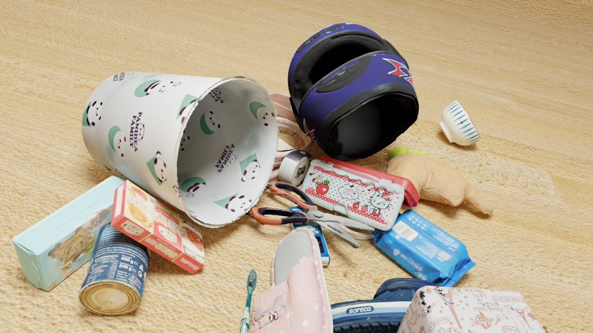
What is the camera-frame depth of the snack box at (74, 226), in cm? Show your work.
Opposite edges: (15, 248), (123, 180)
True size across the line of sight ~ 18.5 cm
Size in the image = sqrt((123 - 15)**2 + (248 - 180)**2) = 128 px
Focal length ~ 430 px
Depth = focal length * true size / size in the image = 430 * 18.5 / 128 = 62.1 cm
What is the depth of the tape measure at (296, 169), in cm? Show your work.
Opposite edges: (301, 149), (287, 182)
True size across the line of sight ~ 6.9 cm
Size in the image = sqrt((301 - 287)**2 + (182 - 149)**2) = 36 px
Depth = focal length * true size / size in the image = 430 * 6.9 / 36 = 82.4 cm
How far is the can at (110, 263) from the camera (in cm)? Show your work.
Opposite edges: (126, 235), (101, 314)
True size across the line of sight ~ 11.1 cm
Size in the image = sqrt((126 - 101)**2 + (314 - 235)**2) = 83 px
Depth = focal length * true size / size in the image = 430 * 11.1 / 83 = 57.5 cm
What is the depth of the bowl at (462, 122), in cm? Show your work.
Opposite edges: (447, 105), (469, 145)
True size across the line of sight ~ 11.3 cm
Size in the image = sqrt((469 - 447)**2 + (145 - 105)**2) = 46 px
Depth = focal length * true size / size in the image = 430 * 11.3 / 46 = 105.6 cm
